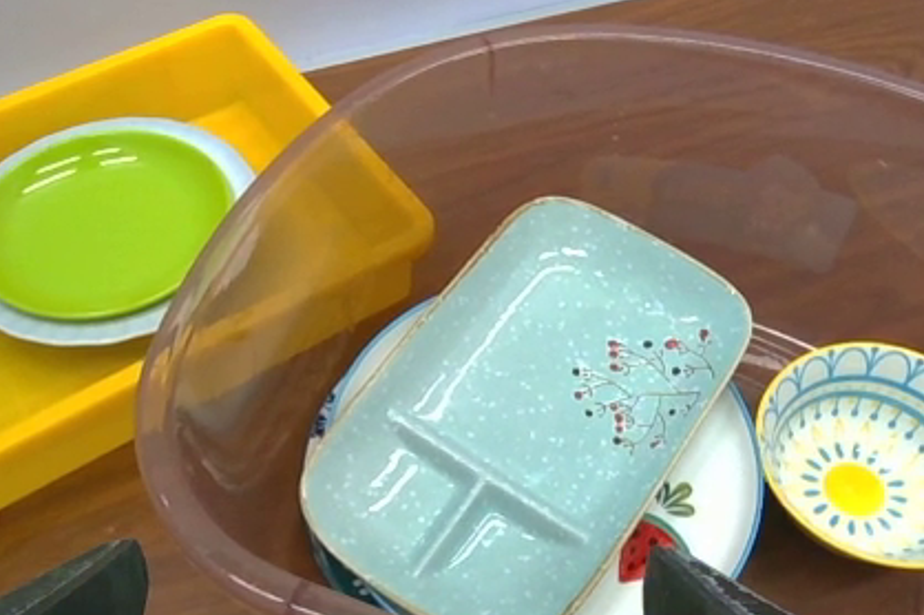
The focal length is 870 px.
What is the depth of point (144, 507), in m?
0.452
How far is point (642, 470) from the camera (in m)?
0.386
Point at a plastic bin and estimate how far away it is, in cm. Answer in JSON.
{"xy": [874, 206], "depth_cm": 43.0}
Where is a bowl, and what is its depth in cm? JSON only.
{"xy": [894, 461], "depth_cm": 45.0}
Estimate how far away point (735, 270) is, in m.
0.493
